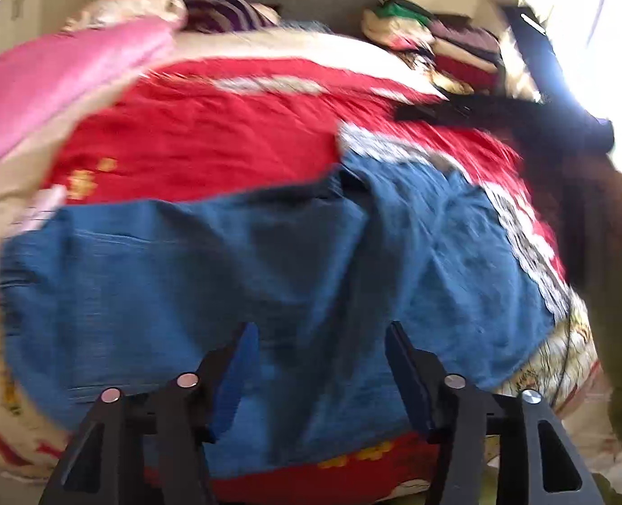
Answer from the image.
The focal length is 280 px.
The spot at pixel [286, 373] and the spot at pixel [235, 380]: which is further from the camera?
spot at pixel [286, 373]

How far does the spot at pixel [208, 199] lie from the point of view of this shot? Measure in centimeters.
18.8

Which is the more faraway one, the spot at pixel [272, 222] or the spot at pixel [187, 272]?
spot at pixel [272, 222]

depth from camera for the spot at pixel [394, 69]
Measure in centimeters.
83.6

Estimate the camera's range to the spot at pixel [161, 292]. Measure in centimeters.
13.9

Q: distance between the spot at pixel [272, 222] and the spot at pixel [208, 199]? Measure in centimeters.
5.4

